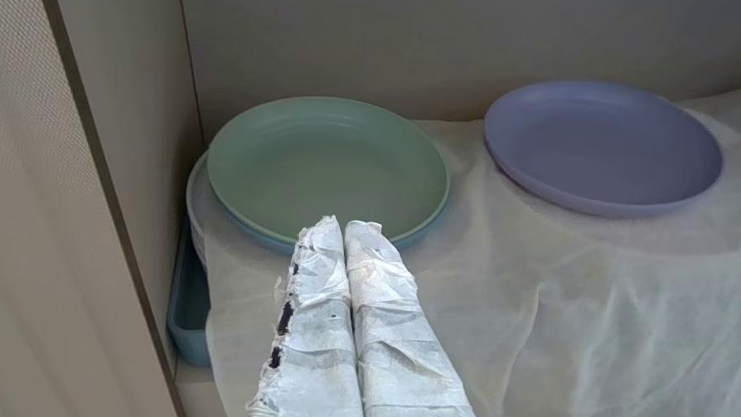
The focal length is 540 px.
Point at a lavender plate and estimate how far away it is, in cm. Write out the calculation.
Pixel: (604, 150)
Endpoints: (486, 139), (722, 159)
Size in the image = √((722 - 486)² + (159 - 139)²) = 237 px
Real size ≈ 19.3 cm
Distance = focal length · real size / size in the image = 540 · 19.3 / 237 = 44.0 cm
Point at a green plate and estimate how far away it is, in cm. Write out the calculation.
Pixel: (313, 156)
Endpoints: (208, 172), (446, 167)
Size in the image = √((446 - 208)² + (172 - 167)²) = 238 px
Real size ≈ 18.9 cm
Distance = focal length · real size / size in the image = 540 · 18.9 / 238 = 42.9 cm
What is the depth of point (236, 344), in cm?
36.4
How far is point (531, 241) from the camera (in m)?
0.401
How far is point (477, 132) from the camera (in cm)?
52.5
